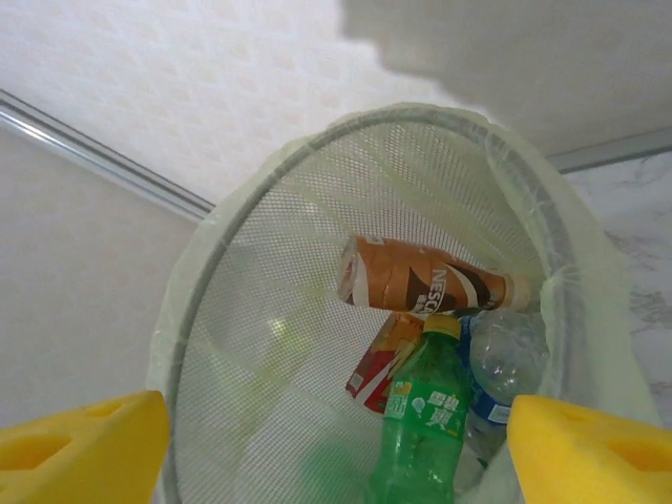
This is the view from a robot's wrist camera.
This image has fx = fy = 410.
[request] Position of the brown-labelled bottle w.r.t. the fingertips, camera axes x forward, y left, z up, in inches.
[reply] (8.9, -2.7, 0.7)
